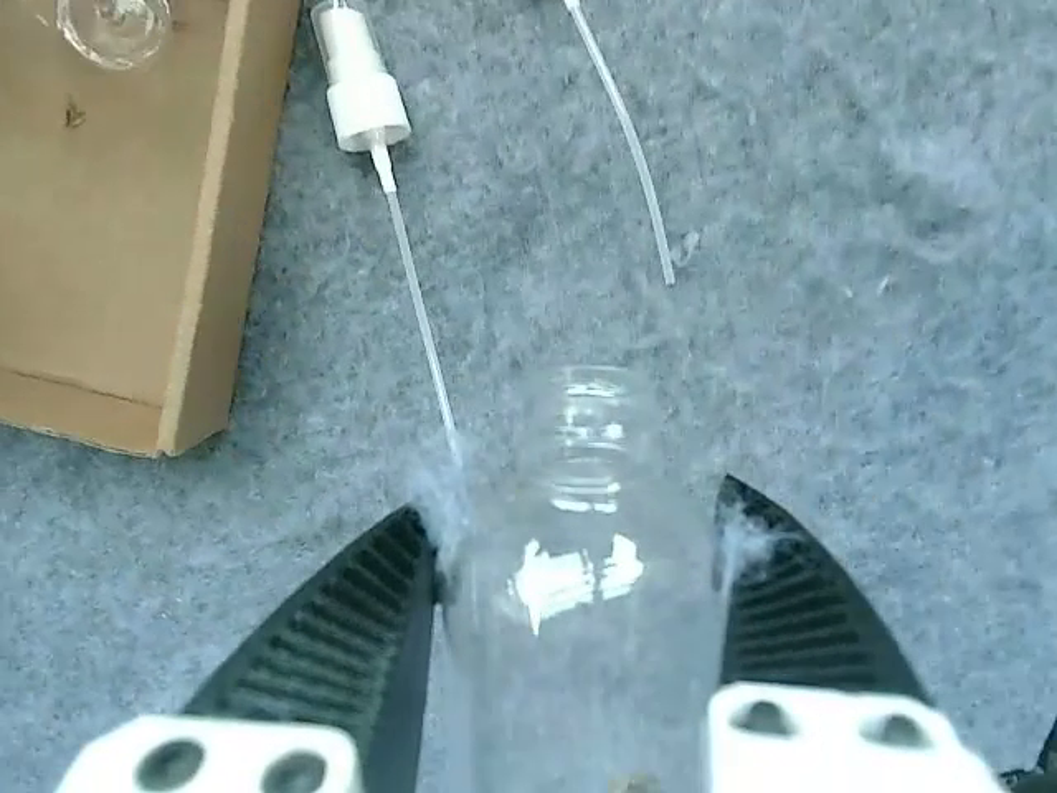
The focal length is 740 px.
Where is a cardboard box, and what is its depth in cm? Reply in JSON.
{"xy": [137, 172], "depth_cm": 25.5}
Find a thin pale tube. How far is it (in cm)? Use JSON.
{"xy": [618, 106], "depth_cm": 23.9}
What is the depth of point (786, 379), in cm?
24.8
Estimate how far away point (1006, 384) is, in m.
0.24
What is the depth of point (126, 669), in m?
0.29
